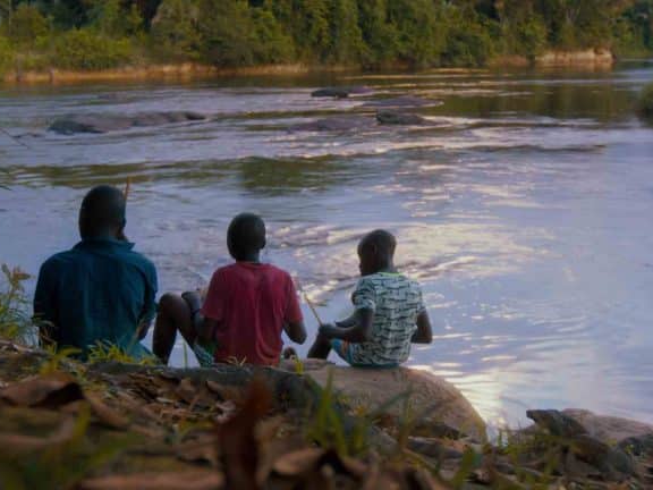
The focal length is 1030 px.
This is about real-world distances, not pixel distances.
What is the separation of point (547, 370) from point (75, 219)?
6382 millimetres

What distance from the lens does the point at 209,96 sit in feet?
106

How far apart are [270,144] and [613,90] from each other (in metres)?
19.5

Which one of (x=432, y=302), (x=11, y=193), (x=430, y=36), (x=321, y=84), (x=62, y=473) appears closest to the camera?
(x=62, y=473)

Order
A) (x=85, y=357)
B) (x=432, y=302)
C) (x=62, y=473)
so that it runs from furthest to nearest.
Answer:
(x=432, y=302) > (x=85, y=357) > (x=62, y=473)

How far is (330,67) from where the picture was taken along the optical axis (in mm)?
60889

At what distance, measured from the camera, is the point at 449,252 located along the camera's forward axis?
929 cm

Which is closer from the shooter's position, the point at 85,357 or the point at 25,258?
the point at 85,357

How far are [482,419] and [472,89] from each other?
108 feet

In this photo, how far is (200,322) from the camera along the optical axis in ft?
16.7

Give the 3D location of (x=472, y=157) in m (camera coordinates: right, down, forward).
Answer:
(2.40, -1.45, 16.98)

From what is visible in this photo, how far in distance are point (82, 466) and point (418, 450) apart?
150cm

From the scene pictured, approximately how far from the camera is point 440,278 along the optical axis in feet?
27.2

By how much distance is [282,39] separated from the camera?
58153mm

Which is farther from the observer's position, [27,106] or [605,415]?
[27,106]

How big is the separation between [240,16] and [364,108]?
105ft

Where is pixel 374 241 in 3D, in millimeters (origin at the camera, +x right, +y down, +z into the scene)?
(247, -20, 5271)

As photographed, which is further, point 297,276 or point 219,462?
point 297,276

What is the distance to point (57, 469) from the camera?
5.05 feet

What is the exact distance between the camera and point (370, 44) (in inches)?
2455

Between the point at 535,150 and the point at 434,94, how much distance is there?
15582 mm

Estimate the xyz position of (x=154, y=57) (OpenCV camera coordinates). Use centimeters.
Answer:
(-891, -974, 5323)

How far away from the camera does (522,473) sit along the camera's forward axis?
8.08 feet
